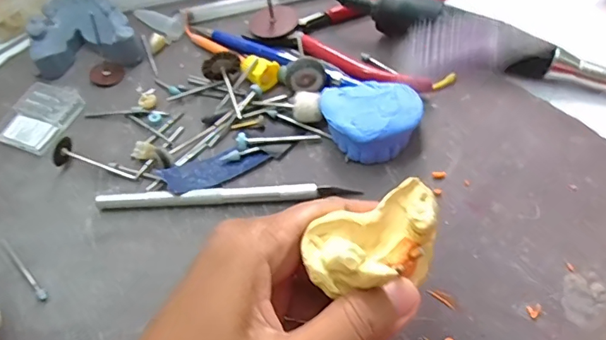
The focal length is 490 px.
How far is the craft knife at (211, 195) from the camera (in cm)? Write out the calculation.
Edges: (94, 202), (350, 190)
Physical span across the line of sight ≈ 13.5 cm
Span in pixels = √((350 - 94)² + (202 - 190)²) = 256 px
Distance from the camera = focal length × physical span / span in pixels = 490 × 13.5 / 256 = 25.8 cm
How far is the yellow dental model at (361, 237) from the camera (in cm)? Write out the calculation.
Edges: (301, 238), (435, 238)
Physical span across the line of sight ≈ 4.9 cm
Span in pixels = 435 - 301 = 134 px
Distance from the camera = focal length × physical span / span in pixels = 490 × 4.9 / 134 = 17.9 cm
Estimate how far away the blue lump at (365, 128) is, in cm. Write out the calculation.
Edges: (319, 108), (424, 108)
Physical span across the line of sight ≈ 5.8 cm
Span in pixels = 424 - 319 = 105 px
Distance from the camera = focal length × physical span / span in pixels = 490 × 5.8 / 105 = 27.1 cm
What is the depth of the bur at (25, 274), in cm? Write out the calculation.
Edges: (3, 239), (45, 301)
Physical span across the line of sight ≈ 3.7 cm
Span in pixels = √((45 - 3)² + (301 - 239)²) = 75 px
Distance from the camera = focal length × physical span / span in pixels = 490 × 3.7 / 75 = 24.2 cm
